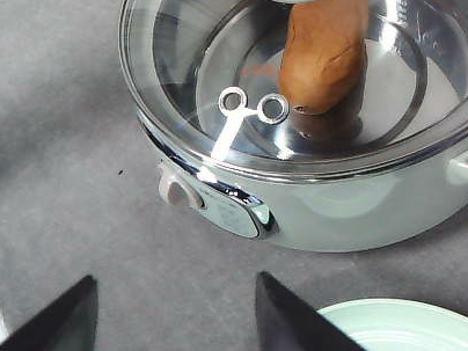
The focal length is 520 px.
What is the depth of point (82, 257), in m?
0.435
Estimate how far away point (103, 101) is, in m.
0.501
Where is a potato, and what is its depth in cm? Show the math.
Location: (322, 66)
Endpoints: (287, 41), (365, 56)
Size in pixels = √((365 - 287)² + (56 - 41)²) = 79 px
Physical size ≈ 5.2 cm
Distance from the camera = focal length · physical size / size in pixels = 520 · 5.2 / 79 = 34.2 cm
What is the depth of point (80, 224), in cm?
45.0
